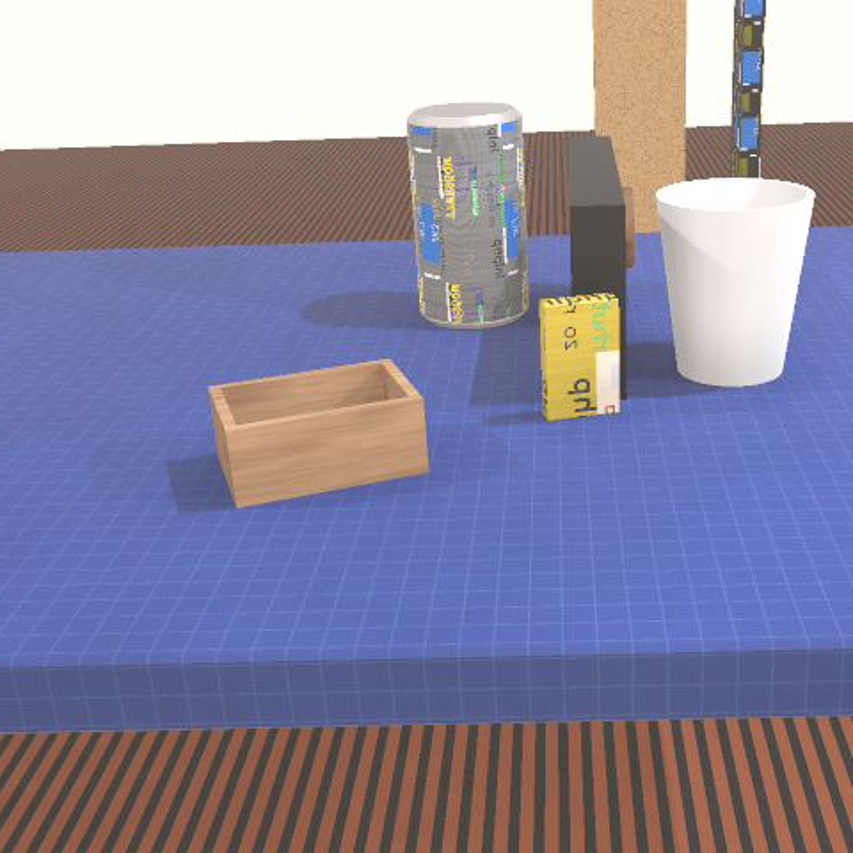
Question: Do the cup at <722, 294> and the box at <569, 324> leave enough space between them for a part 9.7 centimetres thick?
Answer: No.

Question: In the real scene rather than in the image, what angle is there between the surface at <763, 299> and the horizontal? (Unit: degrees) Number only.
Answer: 83

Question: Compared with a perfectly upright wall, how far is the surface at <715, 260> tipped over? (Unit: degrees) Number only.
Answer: 7

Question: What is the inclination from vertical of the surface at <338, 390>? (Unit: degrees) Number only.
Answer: 0

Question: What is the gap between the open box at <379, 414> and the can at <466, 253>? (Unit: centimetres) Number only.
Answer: 14.5

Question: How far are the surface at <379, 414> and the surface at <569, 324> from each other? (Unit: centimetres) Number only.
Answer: 10.5

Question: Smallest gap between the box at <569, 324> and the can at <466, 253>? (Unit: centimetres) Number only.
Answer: 13.7

